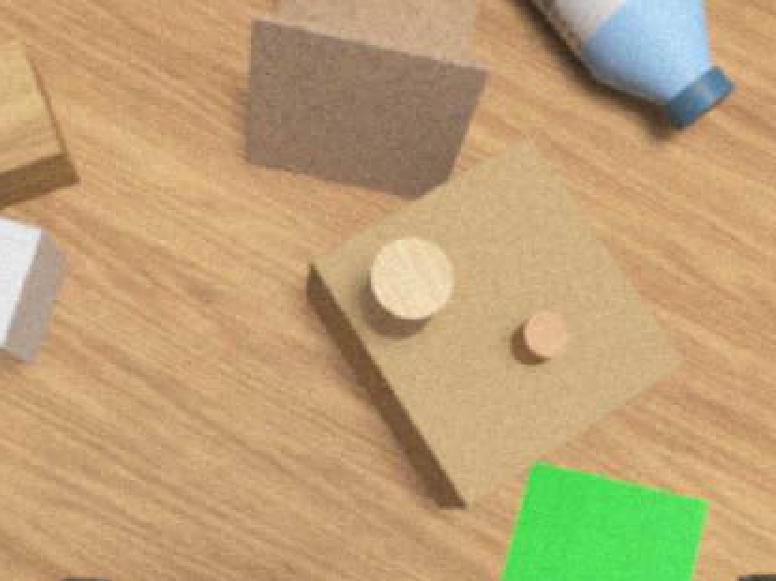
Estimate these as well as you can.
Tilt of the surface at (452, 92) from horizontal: 73°
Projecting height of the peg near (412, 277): 4 cm
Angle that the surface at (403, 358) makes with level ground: 0°
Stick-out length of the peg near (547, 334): 2 cm
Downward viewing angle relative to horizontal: 74°
